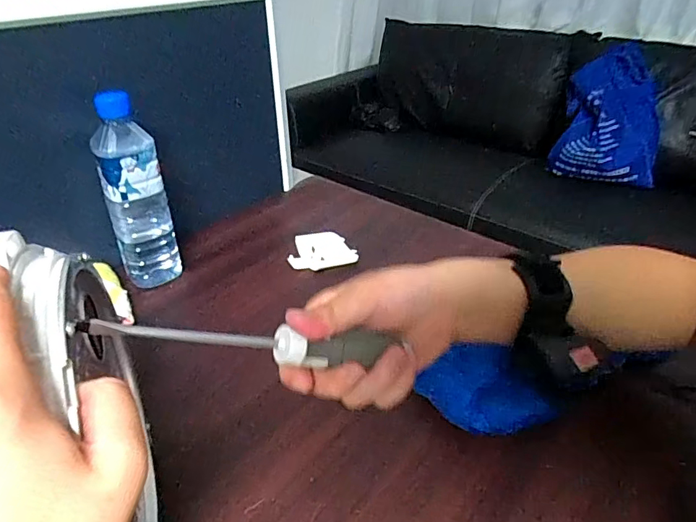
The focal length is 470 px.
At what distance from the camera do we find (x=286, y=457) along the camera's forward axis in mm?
364

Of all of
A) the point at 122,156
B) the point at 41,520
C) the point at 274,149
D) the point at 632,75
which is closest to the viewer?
the point at 41,520

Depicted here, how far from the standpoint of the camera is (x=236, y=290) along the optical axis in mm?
550

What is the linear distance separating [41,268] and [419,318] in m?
0.210

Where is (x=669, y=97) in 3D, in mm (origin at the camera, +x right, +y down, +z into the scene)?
(1001, -514, 1520)

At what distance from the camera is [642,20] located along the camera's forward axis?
5.540ft

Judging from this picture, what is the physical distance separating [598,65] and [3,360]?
1.753 m

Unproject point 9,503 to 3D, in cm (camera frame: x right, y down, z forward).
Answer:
(-10.1, 7.2, 13.5)

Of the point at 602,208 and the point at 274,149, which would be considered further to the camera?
the point at 602,208

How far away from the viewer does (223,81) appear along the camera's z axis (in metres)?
0.596

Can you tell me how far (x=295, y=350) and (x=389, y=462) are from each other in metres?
0.165

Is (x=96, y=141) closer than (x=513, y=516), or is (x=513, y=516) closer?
(x=513, y=516)

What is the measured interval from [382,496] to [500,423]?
0.107 m

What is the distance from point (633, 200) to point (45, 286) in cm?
170.3

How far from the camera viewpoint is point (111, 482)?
15.6cm

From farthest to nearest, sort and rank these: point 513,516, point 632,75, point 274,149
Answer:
point 632,75 > point 274,149 > point 513,516

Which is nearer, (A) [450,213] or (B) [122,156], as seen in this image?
(B) [122,156]

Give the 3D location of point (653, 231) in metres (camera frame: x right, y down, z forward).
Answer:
(0.958, -0.096, 1.533)

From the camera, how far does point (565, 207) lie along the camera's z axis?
1556 mm

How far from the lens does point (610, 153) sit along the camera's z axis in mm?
1531

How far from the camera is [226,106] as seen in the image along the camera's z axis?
0.615 meters

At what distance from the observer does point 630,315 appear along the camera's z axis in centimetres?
35.5

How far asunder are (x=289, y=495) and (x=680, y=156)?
166.0cm
